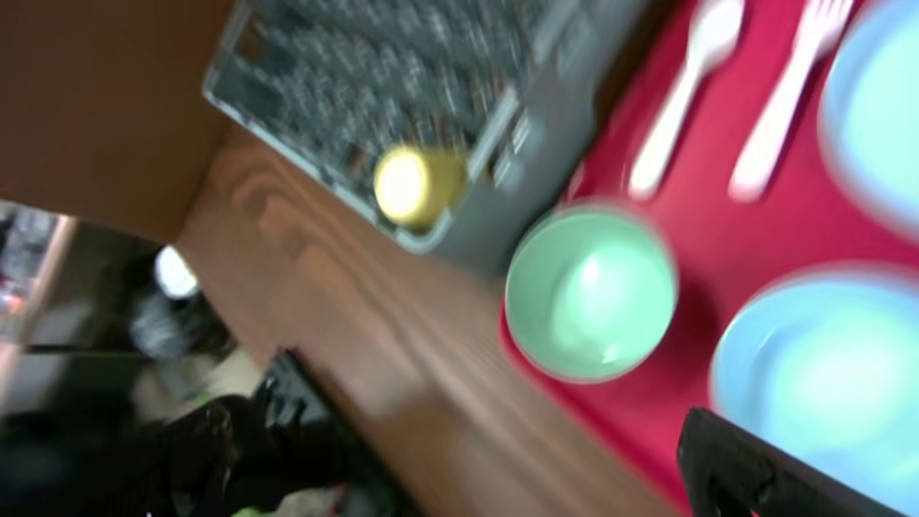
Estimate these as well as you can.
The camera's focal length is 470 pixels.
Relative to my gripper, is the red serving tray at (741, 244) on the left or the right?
right
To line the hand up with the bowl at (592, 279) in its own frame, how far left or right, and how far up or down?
4.1in to the right and 3.7in down
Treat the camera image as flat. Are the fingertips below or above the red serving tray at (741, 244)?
below
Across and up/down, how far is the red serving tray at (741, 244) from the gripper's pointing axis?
7.5in to the right and 2.0in down
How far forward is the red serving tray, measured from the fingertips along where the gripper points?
approx. 8.5in
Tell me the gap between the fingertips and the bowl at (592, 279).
approx. 11.4in
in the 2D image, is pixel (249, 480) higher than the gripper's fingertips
no
